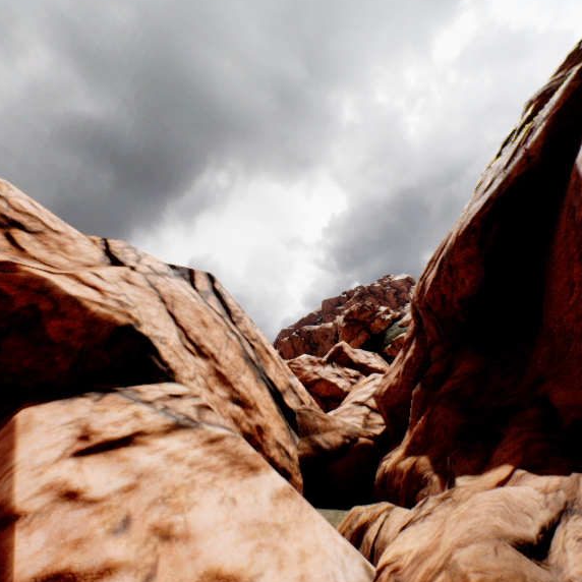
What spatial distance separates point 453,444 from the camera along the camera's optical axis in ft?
21.3

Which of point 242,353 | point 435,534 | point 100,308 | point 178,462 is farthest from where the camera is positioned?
point 242,353

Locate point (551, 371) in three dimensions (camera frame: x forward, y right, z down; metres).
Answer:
(5.78, 4.56, 1.40)

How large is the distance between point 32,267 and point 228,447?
7.34m

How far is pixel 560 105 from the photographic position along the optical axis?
21.1 feet

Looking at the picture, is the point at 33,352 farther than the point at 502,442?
Yes

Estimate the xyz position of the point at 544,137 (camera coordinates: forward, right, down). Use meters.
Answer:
(6.54, 5.16, -3.13)

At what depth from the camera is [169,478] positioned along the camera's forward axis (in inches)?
222

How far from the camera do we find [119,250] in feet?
46.9

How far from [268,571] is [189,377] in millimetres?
6766

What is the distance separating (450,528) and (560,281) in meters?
4.59

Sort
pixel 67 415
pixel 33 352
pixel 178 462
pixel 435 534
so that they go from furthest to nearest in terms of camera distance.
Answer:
1. pixel 33 352
2. pixel 67 415
3. pixel 178 462
4. pixel 435 534

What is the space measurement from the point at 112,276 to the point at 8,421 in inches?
213

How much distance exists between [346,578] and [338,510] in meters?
8.83

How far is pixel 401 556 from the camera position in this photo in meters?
4.23

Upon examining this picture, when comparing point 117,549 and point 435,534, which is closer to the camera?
point 435,534

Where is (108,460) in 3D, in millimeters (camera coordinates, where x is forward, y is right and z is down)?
(5755, -3172, 2929)

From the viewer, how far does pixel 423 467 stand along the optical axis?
824cm

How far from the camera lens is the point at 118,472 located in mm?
5542

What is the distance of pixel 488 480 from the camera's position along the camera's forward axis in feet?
15.7

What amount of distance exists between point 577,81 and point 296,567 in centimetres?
978

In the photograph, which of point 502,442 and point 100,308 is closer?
point 502,442

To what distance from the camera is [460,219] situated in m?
10.8
